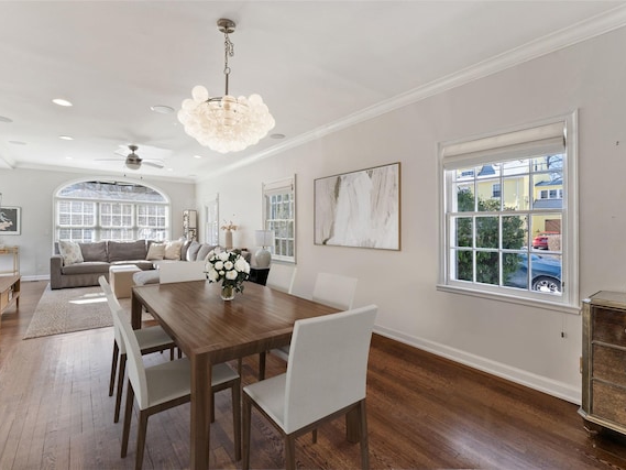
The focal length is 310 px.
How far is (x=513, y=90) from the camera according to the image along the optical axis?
258 cm

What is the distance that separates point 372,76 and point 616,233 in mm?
2203

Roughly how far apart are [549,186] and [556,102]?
62 cm

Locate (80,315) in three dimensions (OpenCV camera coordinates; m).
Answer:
(-3.30, 1.14, 4.30)

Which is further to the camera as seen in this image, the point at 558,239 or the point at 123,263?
the point at 123,263

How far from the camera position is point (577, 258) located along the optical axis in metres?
2.27

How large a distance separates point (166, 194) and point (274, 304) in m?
7.58

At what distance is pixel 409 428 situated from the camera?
1989 mm

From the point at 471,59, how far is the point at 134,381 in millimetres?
3285

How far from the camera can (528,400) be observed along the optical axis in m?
2.32

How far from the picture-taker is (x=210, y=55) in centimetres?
249

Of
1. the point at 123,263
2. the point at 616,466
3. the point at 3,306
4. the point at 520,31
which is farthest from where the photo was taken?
the point at 123,263

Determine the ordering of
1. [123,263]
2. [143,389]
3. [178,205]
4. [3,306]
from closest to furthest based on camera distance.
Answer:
1. [143,389]
2. [3,306]
3. [123,263]
4. [178,205]

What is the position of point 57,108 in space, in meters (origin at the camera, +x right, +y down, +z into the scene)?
(-3.01, -1.49, 3.57)

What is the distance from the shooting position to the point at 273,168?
5.37 m

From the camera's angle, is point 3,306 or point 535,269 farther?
point 3,306

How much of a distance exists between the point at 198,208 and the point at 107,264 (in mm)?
2855

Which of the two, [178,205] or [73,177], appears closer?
[73,177]

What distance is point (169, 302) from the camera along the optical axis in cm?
215

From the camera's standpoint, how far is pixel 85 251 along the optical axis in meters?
6.87

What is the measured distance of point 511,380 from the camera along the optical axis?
2582 mm

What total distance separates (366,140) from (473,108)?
121 centimetres

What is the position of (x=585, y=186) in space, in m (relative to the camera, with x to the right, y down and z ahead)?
(1.91, -0.34, 2.25)
